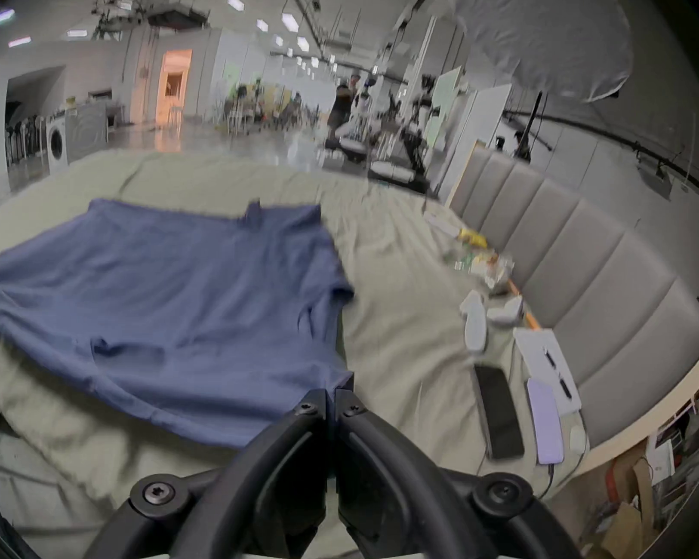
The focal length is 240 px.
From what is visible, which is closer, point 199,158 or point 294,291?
point 294,291

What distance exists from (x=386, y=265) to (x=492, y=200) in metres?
0.592

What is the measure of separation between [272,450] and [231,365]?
8.16 inches

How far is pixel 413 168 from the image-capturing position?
2641 mm

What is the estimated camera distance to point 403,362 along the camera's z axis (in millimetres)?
321

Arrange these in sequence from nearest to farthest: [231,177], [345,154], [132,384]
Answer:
[132,384] < [231,177] < [345,154]

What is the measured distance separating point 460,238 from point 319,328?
2.098 feet

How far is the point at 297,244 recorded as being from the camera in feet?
1.560

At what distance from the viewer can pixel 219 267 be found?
1.175 ft

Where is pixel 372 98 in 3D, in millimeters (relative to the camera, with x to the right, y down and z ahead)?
(421, -2908, 3230)

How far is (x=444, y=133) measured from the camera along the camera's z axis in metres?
3.219

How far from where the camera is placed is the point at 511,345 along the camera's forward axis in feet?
1.363

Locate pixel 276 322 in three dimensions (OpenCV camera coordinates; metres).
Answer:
(-0.097, 0.058, 0.312)

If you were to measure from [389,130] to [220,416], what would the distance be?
422.3 centimetres

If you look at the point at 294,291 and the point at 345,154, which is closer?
the point at 294,291

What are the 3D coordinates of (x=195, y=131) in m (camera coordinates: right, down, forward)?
(-3.271, -3.278, 3.976)

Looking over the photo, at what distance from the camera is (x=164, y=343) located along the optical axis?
0.733 feet

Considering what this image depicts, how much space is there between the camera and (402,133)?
241.3 cm

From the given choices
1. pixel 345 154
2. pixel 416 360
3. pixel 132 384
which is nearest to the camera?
pixel 132 384

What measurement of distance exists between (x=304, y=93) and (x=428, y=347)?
7241 mm

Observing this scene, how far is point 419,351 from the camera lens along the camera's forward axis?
346mm

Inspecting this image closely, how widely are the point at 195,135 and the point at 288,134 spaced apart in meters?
2.235

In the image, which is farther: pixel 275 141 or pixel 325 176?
pixel 275 141
